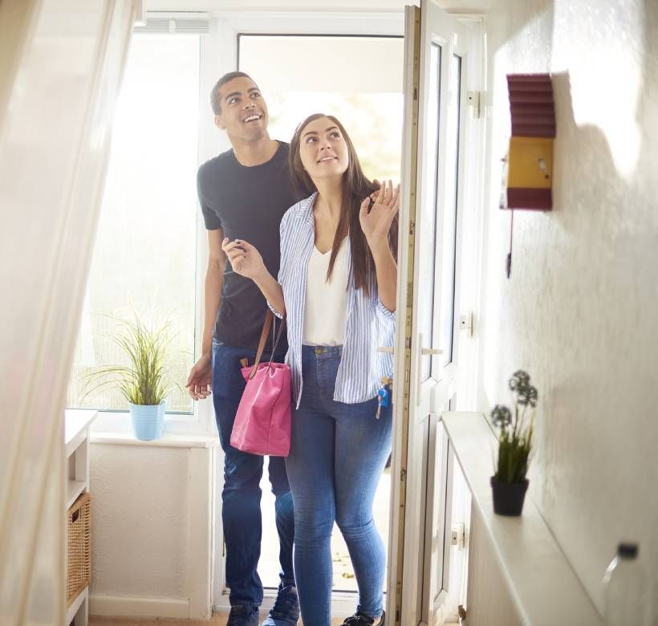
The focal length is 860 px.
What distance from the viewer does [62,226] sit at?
1293mm

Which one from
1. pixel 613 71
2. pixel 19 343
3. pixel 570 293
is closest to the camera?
pixel 19 343

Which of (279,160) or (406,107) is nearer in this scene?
(406,107)

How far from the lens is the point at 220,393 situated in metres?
3.20

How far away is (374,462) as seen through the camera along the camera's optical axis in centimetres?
289

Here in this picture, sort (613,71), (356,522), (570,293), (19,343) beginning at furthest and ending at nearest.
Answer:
(356,522)
(570,293)
(613,71)
(19,343)

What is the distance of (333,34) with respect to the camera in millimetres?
3176

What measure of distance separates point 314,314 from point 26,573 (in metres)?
1.86

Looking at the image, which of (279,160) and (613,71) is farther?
(279,160)

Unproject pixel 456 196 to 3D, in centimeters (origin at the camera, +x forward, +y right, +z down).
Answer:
(296, 44, -40)

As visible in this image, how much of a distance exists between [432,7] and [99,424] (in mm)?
1984

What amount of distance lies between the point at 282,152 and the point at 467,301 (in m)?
0.87

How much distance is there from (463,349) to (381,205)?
2.04ft

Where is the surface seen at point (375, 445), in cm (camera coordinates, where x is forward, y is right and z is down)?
(288, 15, 44)

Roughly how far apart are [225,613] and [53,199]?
8.20 ft

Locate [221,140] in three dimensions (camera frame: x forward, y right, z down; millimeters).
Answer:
(3211, -403, -643)

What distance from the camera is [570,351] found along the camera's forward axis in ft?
5.44

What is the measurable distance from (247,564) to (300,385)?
771 mm

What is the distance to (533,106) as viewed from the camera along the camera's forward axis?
188 centimetres

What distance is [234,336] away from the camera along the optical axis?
3.19m

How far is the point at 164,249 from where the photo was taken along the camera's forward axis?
3299mm

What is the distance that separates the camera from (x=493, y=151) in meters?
2.74

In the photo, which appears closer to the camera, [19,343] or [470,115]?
[19,343]
